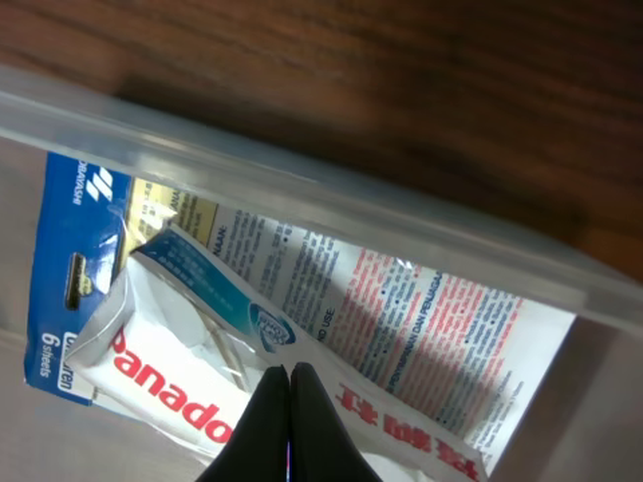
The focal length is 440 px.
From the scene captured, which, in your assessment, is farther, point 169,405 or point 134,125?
point 134,125

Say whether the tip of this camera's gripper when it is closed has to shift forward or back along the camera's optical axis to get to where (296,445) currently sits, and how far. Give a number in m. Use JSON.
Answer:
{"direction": "back", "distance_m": 0.032}

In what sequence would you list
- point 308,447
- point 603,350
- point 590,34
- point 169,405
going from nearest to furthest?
point 308,447, point 169,405, point 590,34, point 603,350

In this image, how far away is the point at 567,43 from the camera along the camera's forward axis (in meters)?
0.14

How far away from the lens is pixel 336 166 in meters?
0.15

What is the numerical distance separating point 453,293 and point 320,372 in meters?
0.05

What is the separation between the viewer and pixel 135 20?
14.4 centimetres

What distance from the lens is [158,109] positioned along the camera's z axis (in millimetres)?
152

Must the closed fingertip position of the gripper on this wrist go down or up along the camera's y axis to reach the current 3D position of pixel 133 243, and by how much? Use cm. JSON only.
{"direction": "up", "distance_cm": 3.4}

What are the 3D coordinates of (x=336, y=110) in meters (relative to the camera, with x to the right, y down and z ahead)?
(0.005, -0.045, 0.150)

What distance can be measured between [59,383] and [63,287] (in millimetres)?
40

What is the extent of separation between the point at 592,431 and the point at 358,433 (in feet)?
0.40

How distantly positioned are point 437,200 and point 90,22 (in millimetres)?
137

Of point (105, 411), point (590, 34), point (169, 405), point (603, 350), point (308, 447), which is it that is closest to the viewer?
point (308, 447)

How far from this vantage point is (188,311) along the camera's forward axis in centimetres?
10.9

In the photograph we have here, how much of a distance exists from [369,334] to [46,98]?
0.472 feet

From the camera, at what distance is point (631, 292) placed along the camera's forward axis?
0.16m

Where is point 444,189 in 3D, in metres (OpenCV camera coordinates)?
(0.043, -0.018, 0.156)

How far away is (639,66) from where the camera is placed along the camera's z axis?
0.14 meters

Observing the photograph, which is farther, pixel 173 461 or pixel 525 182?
pixel 173 461

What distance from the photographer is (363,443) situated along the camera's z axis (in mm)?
115

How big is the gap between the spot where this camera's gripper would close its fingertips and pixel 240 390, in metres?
0.02

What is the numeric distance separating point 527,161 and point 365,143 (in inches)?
2.16

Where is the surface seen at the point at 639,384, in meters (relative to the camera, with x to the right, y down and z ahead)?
(0.121, 0.055, 0.175)

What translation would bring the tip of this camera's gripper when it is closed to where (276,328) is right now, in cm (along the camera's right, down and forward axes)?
(-0.6, -0.9, 3.1)

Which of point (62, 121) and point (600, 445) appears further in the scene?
point (600, 445)

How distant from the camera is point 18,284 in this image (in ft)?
0.58
